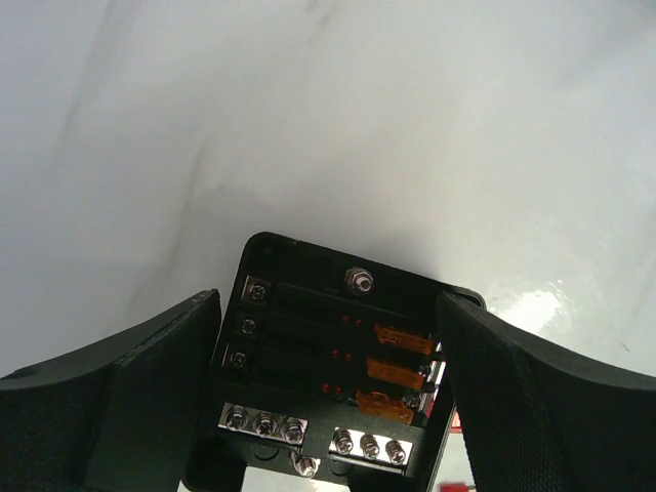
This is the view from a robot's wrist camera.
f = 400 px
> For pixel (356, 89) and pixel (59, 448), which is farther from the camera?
pixel (356, 89)
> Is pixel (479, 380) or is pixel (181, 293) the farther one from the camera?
pixel (181, 293)
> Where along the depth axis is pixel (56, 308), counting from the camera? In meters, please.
0.150
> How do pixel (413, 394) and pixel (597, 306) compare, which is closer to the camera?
pixel (413, 394)
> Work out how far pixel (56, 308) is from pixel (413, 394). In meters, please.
0.136
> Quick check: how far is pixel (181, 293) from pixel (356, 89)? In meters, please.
0.106
